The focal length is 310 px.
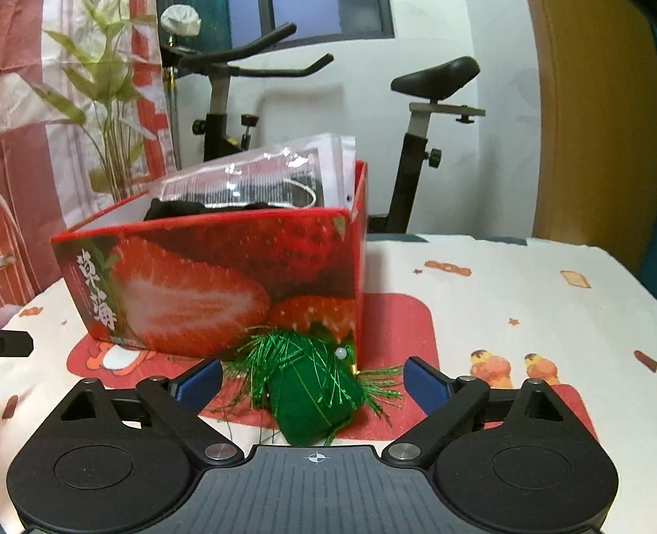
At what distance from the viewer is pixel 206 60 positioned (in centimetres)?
56.4

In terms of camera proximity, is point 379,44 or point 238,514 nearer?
point 238,514

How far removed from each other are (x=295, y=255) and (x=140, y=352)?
7.98 inches

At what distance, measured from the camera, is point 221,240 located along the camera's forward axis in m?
0.195

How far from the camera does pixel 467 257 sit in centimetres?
39.8

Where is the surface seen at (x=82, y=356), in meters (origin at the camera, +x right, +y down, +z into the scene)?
(-0.272, 0.095, 0.255)

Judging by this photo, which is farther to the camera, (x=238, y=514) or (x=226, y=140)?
(x=226, y=140)

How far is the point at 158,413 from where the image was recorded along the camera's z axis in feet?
0.211

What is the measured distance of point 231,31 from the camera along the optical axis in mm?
1102

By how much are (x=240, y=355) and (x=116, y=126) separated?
2.175 feet

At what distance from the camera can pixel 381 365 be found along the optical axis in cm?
23.8

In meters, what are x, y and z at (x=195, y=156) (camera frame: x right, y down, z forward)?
(-0.541, -0.463, 1.150)

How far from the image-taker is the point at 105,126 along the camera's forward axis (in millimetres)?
519

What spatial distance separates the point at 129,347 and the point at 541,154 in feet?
2.344

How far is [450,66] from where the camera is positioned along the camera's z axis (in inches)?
22.79

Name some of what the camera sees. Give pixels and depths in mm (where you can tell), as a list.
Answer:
- black cloth [178, 210]
- wooden door [595, 120]
- plant [102, 99]: 492 mm
- exercise bike [416, 133]: 748 mm
- clear plastic packet [265, 183]
- red strawberry-printed box [211, 283]: 211 mm

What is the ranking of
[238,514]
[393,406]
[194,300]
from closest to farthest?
[238,514] → [393,406] → [194,300]

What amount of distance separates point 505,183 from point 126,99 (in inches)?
39.00
